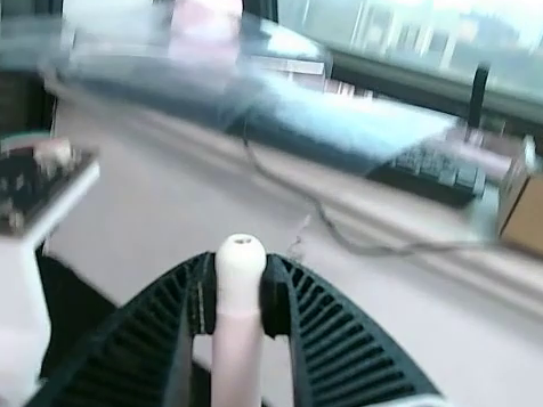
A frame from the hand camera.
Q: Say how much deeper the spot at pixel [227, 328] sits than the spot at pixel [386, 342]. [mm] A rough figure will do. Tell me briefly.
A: by 36 mm
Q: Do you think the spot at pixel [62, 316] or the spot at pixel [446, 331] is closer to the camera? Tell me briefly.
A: The spot at pixel [446, 331] is in front.
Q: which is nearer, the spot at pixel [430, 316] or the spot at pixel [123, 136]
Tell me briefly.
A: The spot at pixel [430, 316] is nearer the lens.
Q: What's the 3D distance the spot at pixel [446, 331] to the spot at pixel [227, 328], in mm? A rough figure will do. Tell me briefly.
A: approx 323 mm
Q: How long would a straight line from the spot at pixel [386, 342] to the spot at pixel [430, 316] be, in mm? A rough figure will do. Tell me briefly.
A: About 342 mm.
